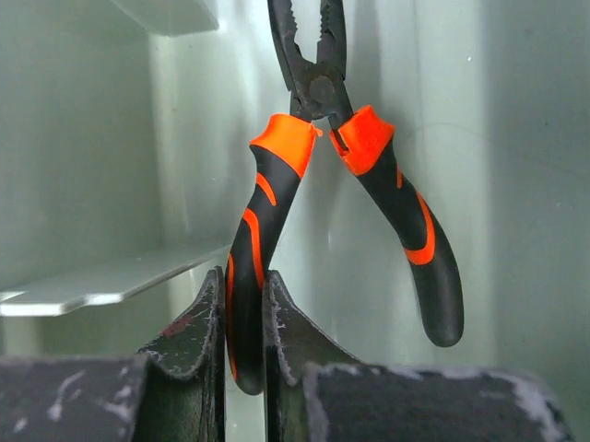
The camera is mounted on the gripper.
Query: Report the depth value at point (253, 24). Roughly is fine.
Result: Point (253, 24) sits about 18 cm away.
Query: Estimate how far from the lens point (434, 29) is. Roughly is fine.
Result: Roughly 18 cm.
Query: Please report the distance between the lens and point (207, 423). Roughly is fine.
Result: About 6 cm.
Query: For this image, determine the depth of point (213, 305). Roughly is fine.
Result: Its depth is about 10 cm.
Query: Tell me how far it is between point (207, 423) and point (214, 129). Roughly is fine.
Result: About 14 cm.
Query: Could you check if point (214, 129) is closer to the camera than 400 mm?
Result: Yes.
